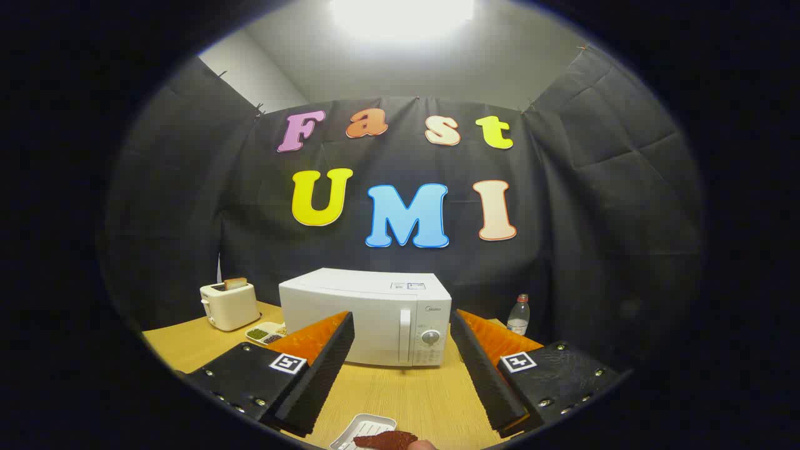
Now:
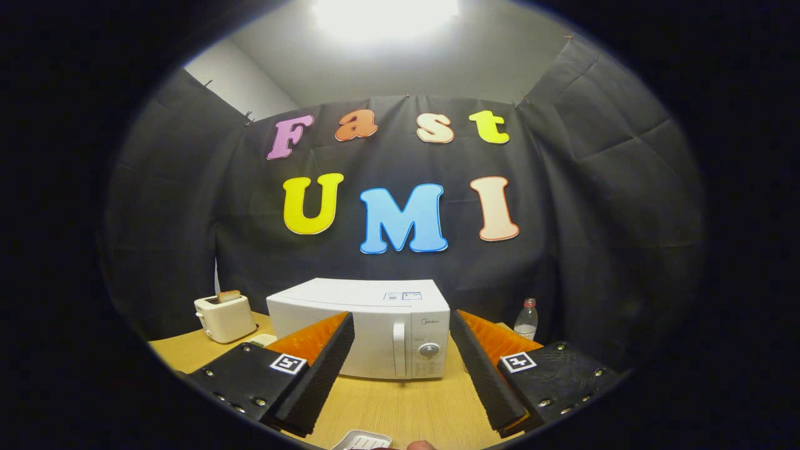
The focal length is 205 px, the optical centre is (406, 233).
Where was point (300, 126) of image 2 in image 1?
[311, 121]
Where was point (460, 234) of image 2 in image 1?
[461, 233]
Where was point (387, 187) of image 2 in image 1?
[394, 185]
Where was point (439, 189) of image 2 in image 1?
[443, 189]
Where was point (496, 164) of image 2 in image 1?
[499, 168]
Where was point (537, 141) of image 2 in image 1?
[540, 148]
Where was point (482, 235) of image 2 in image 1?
[482, 234]
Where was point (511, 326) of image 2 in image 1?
[504, 321]
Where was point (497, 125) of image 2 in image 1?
[502, 130]
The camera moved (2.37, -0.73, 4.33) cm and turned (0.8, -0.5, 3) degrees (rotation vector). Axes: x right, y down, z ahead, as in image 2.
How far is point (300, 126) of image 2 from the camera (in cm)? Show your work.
Same point in image 1: (311, 121)
Lens distortion: too large to triangulate
Depth by eye ≈ 90.2 cm
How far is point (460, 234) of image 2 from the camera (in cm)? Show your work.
Same point in image 1: (461, 233)
Lens distortion: small
Corrected for the turn = (461, 233) rotated by (-0.8, 0.5, -3) degrees = (463, 233)
Parallax in x = 463 - 460 = 3 px, too small to triangulate
Depth by eye ≈ 75.4 cm
